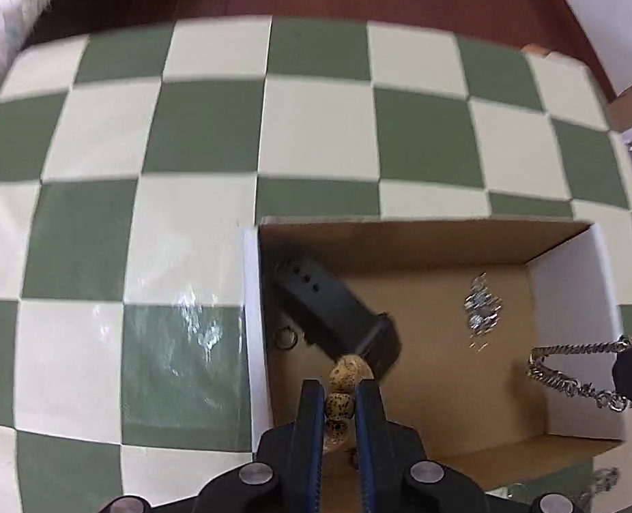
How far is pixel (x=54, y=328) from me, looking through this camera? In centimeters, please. 21 cm
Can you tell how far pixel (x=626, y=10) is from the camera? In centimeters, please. 72 cm
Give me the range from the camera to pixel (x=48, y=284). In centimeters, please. 22 cm
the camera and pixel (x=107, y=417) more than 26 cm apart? no
